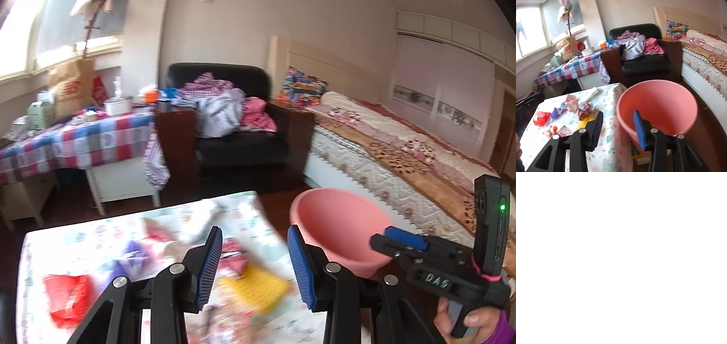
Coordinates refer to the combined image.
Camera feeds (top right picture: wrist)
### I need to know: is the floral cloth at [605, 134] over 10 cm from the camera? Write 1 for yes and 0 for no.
1

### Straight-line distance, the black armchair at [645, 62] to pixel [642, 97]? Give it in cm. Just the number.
72.6

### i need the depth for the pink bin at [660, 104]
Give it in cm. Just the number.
34.3

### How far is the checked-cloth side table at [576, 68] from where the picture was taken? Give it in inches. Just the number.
39.5

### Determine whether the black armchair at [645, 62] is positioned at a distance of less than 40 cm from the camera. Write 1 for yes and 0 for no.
0

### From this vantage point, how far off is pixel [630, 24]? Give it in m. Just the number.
1.332

